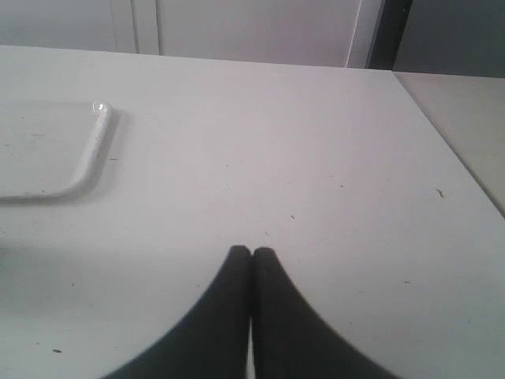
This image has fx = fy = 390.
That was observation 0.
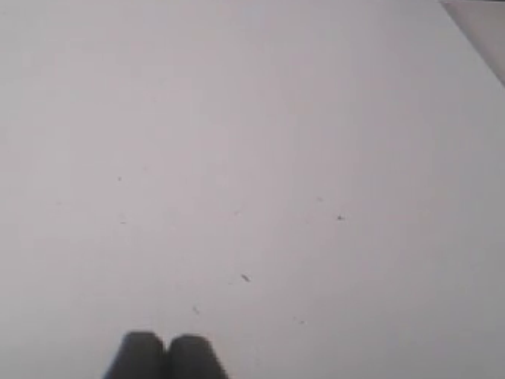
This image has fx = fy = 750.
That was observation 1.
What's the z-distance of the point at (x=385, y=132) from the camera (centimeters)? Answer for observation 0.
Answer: About 52.0 centimetres.
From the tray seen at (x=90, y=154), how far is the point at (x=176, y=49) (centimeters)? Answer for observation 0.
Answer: About 77.7 centimetres.
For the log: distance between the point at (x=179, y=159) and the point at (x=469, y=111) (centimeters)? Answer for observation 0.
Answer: About 44.8 centimetres.
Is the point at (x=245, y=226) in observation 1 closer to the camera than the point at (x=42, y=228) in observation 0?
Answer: No.
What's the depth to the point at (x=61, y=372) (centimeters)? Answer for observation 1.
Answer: About 31.1 centimetres.
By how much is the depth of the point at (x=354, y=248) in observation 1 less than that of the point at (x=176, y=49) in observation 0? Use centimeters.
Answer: 72.1 centimetres.
